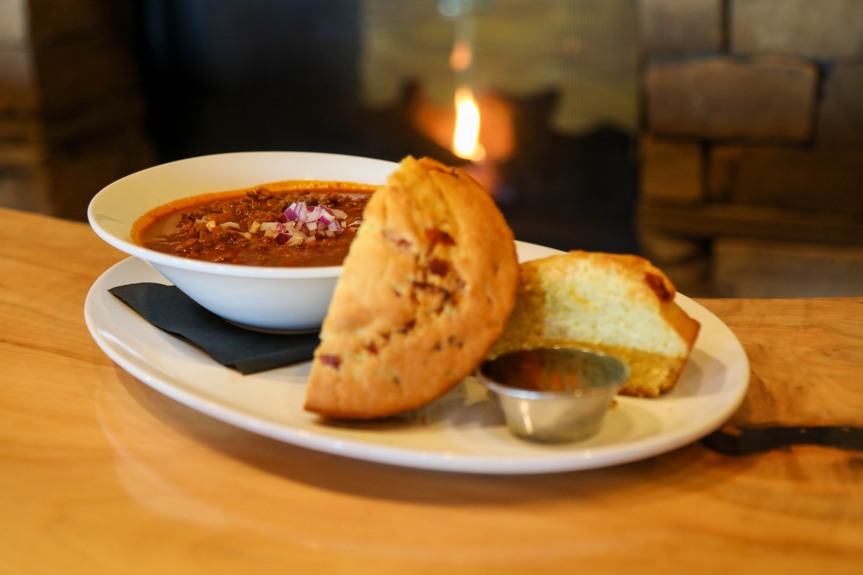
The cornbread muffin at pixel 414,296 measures 0.070 m across.
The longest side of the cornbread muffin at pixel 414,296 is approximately 0.110 m.
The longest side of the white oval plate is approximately 0.268 m.
